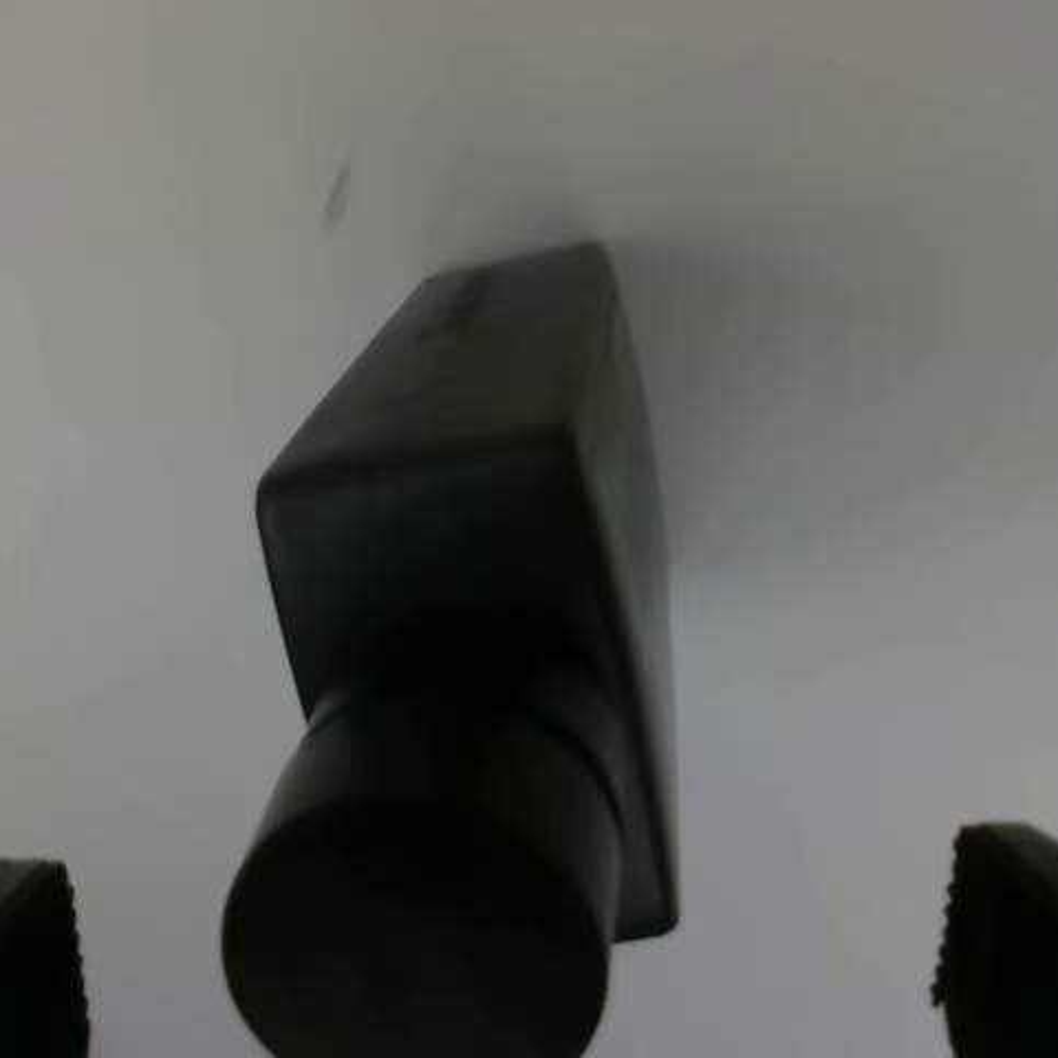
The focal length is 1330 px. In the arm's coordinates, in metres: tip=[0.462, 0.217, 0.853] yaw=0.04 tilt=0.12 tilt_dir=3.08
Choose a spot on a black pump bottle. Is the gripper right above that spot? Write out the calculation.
Black pump bottle: pixel (468, 640)
Going straight down, the gripper lands at: (536, 864)
Gap right in the picture ~ -0.007 m
Gap up in the picture ~ 0.018 m
Picture right, in the arm's axes = (cos(yaw), sin(yaw)) = (cos(0.04), sin(0.04)) = (0.999, 0.040)
Picture up, in the arm's axes = (-sin(yaw), cos(yaw)) = (-0.040, 0.999)
Move = gap right * picture right + gap up * picture up = -0.007 * (0.999, 0.040) + 0.018 * (-0.040, 0.999) = (-0.008, 0.018) m
Target = tip + move = (0.462, 0.217) + (-0.008, 0.018) = (0.454, 0.235) m
Length of the move = sqrt((-0.008)**2 + 0.018**2) = 0.01970 m
Lined up (within 0.02 m)? 0.01970 < 0.02, so yes
